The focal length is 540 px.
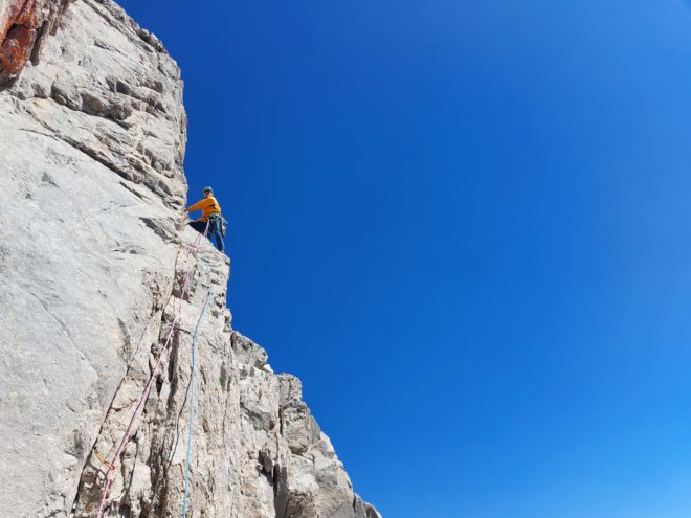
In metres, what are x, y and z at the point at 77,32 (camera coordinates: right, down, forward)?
(-7.29, -6.16, 14.49)

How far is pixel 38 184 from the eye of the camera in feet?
29.9

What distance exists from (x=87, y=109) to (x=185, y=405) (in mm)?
7572

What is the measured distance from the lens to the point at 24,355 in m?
6.92

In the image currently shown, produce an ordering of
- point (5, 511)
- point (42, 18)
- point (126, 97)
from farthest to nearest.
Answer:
1. point (126, 97)
2. point (42, 18)
3. point (5, 511)

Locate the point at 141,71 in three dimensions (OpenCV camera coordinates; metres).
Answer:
(-6.11, -5.61, 15.95)

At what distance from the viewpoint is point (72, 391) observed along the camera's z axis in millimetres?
7283

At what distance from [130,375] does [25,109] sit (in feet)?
19.4

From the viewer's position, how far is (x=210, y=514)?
9156 mm

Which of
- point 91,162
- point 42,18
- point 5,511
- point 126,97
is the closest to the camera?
point 5,511

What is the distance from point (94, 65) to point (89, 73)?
0.62m

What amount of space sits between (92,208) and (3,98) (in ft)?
9.01

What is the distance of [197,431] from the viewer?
9.72 m

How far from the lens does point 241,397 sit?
14158 mm

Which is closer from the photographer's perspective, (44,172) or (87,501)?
(87,501)

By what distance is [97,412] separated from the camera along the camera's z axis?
7.72 m

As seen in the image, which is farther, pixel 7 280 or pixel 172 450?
pixel 172 450

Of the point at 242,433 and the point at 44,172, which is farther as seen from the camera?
the point at 242,433

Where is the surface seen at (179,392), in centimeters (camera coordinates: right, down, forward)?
(-302, 243, 970)

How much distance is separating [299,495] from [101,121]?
11.0 metres

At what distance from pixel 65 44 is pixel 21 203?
7.13 metres

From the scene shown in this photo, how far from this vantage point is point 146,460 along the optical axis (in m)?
8.67

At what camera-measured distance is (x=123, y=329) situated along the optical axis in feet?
28.9
